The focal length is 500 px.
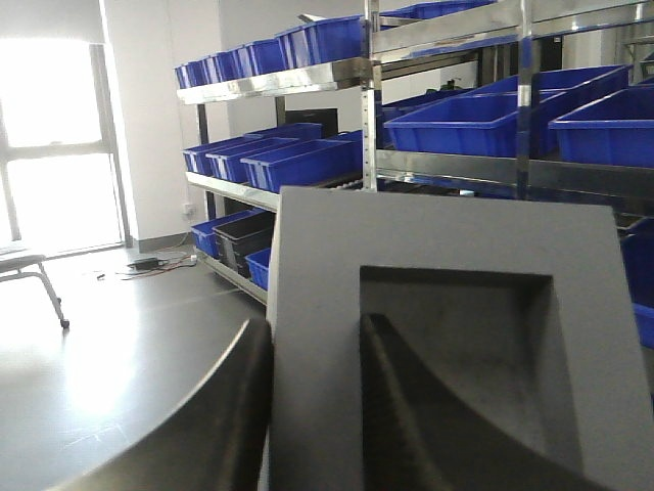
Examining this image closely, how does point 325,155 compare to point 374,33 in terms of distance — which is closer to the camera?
point 374,33

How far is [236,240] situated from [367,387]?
2.782 m

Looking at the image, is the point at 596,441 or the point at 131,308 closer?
the point at 596,441

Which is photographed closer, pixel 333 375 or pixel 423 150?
pixel 333 375

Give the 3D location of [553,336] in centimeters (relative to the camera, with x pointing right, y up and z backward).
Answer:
(6.1, -2.8, -12.7)

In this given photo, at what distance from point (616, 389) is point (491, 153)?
1405 millimetres

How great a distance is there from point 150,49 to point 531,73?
3.990 m

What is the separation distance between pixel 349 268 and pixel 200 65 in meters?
3.015

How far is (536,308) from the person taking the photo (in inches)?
6.90

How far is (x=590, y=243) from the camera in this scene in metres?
0.180

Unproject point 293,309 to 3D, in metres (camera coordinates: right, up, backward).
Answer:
(-0.003, -0.019, -0.111)

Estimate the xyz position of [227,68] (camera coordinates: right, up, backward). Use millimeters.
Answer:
(-413, 804, -2640)

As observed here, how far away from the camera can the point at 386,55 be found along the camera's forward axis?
5.850 ft

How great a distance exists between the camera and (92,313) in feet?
10.139

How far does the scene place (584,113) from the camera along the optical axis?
1.265 meters

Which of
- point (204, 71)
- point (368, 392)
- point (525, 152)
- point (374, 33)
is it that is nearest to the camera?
point (368, 392)

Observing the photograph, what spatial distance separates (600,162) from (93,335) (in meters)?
2.562

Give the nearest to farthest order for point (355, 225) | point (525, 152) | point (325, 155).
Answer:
point (355, 225) < point (525, 152) < point (325, 155)

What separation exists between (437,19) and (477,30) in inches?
6.32

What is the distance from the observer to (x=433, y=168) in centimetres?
163.5

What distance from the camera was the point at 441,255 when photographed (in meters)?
0.127

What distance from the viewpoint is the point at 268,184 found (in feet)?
7.916

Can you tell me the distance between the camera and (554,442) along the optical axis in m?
0.131
